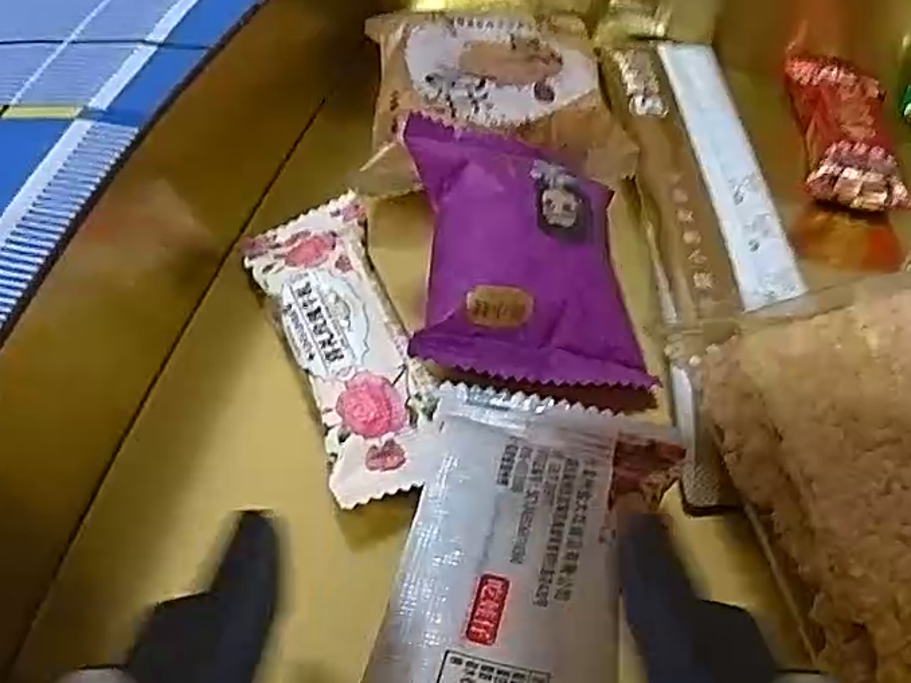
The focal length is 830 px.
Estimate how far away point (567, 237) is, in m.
0.176
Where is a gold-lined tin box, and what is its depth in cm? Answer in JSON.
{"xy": [26, 451], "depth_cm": 13.5}
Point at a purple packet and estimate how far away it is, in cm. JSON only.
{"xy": [523, 262], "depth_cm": 17.2}
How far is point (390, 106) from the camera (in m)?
0.216
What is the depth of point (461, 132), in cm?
19.4
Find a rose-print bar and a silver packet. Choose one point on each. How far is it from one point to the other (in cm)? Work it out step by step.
Rose-print bar: pixel (341, 363), depth ≈ 17.1 cm
Silver packet: pixel (496, 652), depth ≈ 13.1 cm
Gap across the image ≈ 5.5 cm
Depth gap = 17.1 - 13.1 = 4.0 cm
Distance = √(gap across the image² + depth gap²) = √(5.5² + 4.0²) = 6.8 cm
